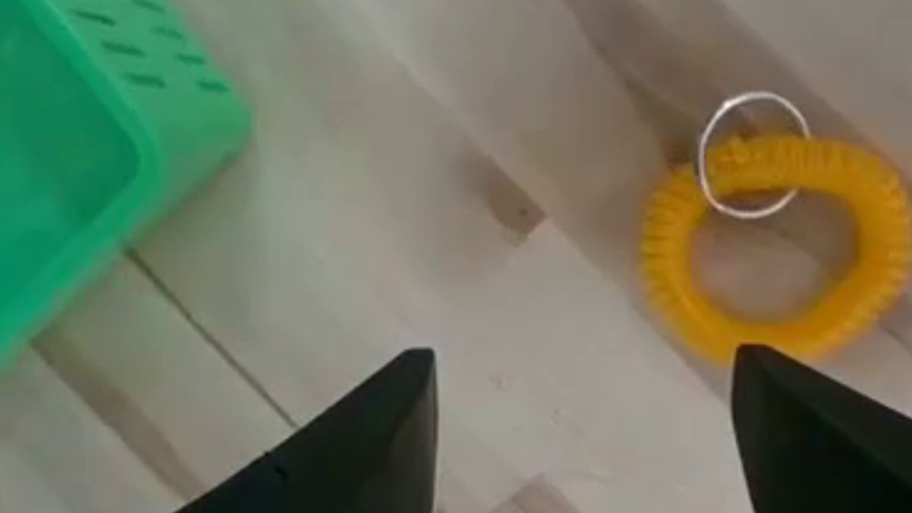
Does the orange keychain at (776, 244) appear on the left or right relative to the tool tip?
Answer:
Right.
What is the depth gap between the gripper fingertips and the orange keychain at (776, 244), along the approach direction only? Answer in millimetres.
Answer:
~59 millimetres.
